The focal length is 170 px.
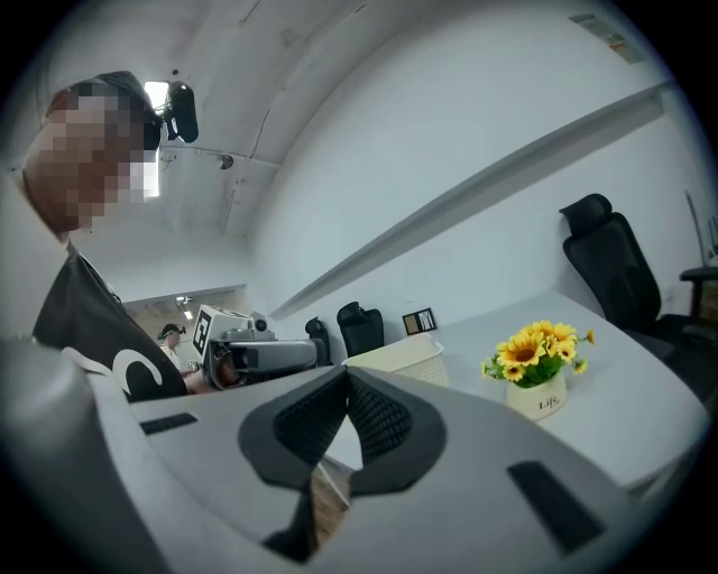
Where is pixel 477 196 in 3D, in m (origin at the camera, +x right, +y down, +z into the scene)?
(0.693, -0.514, 0.767)

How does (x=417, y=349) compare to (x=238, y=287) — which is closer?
(x=417, y=349)

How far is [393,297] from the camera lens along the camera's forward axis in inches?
48.59

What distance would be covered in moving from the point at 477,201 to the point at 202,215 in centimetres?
327.4

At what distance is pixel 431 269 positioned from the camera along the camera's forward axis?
1024 mm

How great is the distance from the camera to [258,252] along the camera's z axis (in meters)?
2.34

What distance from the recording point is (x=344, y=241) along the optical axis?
1251mm

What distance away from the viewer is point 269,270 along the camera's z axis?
2165 mm

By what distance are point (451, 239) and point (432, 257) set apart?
0.16 metres

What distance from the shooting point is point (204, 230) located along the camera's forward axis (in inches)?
84.44

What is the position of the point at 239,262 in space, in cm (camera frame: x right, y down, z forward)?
(-188.3, -40.6, 245.6)

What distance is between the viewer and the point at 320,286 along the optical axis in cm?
175.4

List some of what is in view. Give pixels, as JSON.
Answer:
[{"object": "potted flowers", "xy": [537, 354]}]

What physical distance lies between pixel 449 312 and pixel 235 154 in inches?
94.92

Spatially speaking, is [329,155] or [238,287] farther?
[238,287]

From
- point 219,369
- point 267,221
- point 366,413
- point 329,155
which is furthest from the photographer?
point 267,221

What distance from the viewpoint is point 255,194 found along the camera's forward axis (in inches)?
75.92

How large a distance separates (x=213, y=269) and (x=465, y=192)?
309.7cm
